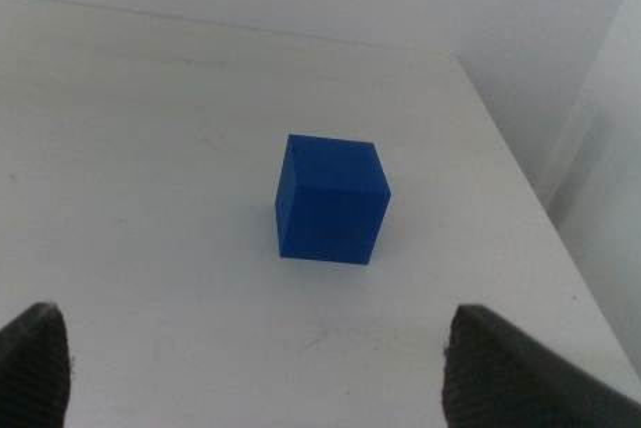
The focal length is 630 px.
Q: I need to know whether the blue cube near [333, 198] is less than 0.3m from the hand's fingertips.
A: Yep.
